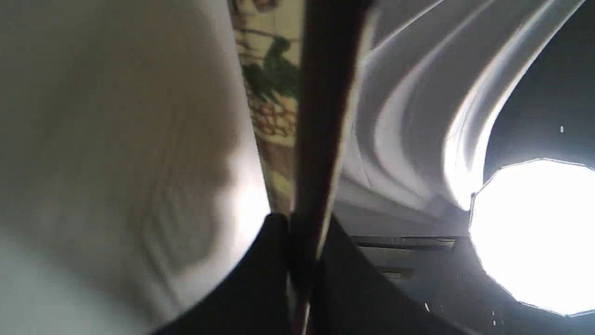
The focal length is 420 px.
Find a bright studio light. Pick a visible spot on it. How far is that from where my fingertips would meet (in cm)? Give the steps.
Where the fingertips would meet: at (298, 244), depth ~ 12.2 cm
Bright studio light: at (532, 231), depth ~ 248.9 cm
Forward = object depth - fingertip depth = 248.9 - 12.2 = 236.7 cm
Right of the fingertips ~ 140.9 cm
Down from the fingertips ~ 48.8 cm
Total distance = sqrt(forward**2 + right**2 + down**2) = sqrt(236.7**2 + 140.9**2 + 48.8**2) = 279.8 cm
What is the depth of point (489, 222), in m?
2.63
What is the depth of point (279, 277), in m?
0.08
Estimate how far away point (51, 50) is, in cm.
17.7
